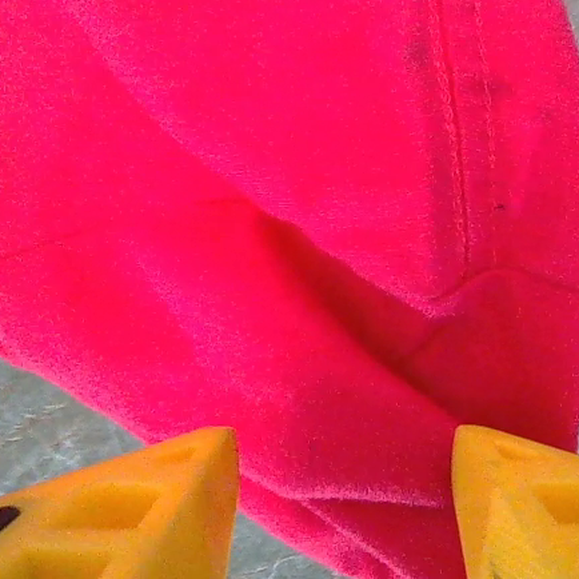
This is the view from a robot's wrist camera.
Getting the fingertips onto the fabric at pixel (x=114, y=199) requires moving 6.0 centimetres left, 2.6 centimetres up and 5.9 centimetres forward.
